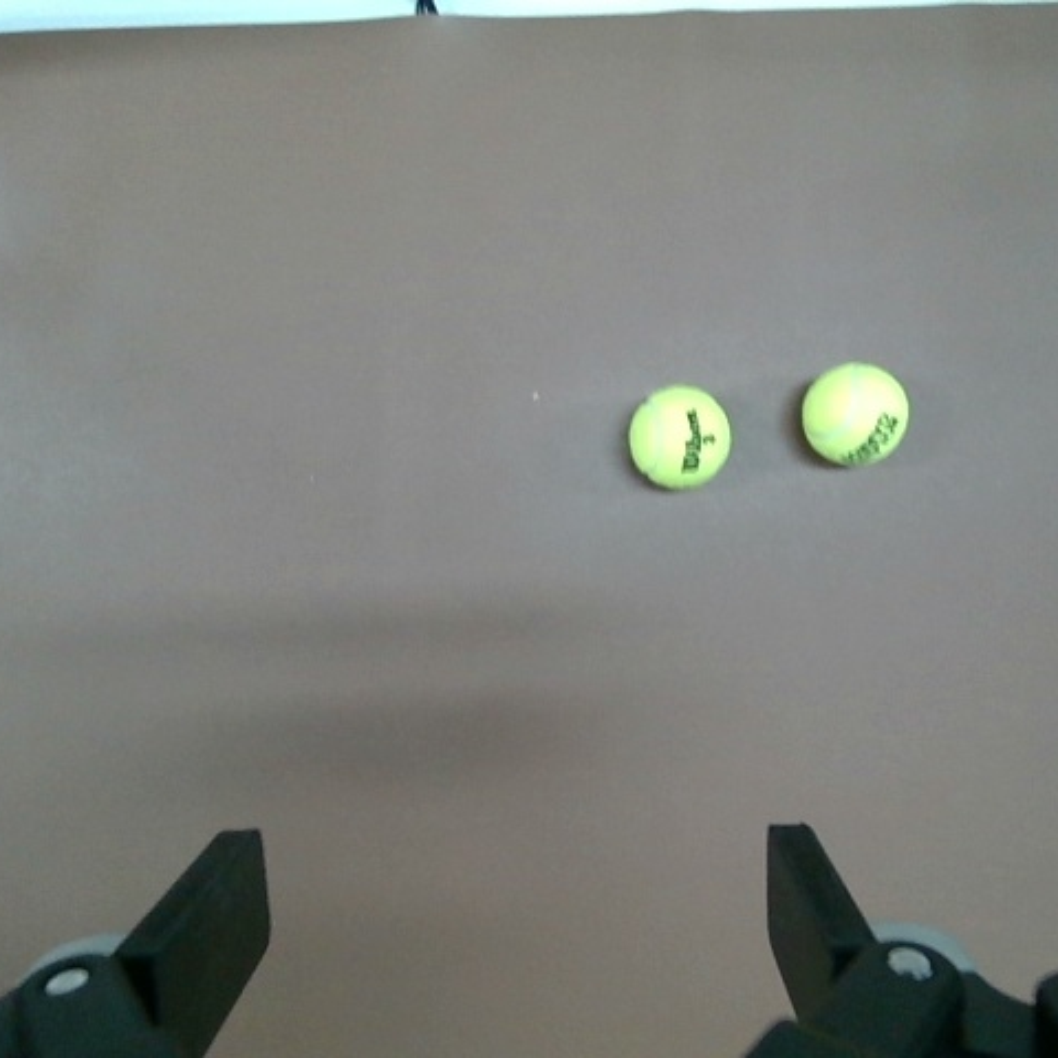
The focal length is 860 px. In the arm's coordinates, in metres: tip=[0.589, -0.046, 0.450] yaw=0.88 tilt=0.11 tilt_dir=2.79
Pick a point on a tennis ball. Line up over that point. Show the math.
Tennis ball: pixel (679, 435)
Spot straight below the gripper: (577, 607)
Offset right in the picture ≈ 0.070 m
Offset up in the picture ≈ 0.118 m
Picture right, in the arm's axes = (cos(yaw), sin(yaw)) = (cos(0.88), sin(0.88)) = (0.637, 0.771)
Picture up, in the arm's axes = (-sin(yaw), cos(yaw)) = (-0.771, 0.637)
Move = offset right · picture right + offset up · picture up = 0.070 · (0.637, 0.771) + 0.118 · (-0.771, 0.637) = (-0.046, 0.129) m
Target = tip + move = (0.589, -0.046) + (-0.046, 0.129) = (0.543, 0.083) m
Distance to move = √((-0.046)² + 0.129²) = 0.137 m
Lined up already (within 0.02 m)? 0.137 ≥ 0.02, so no
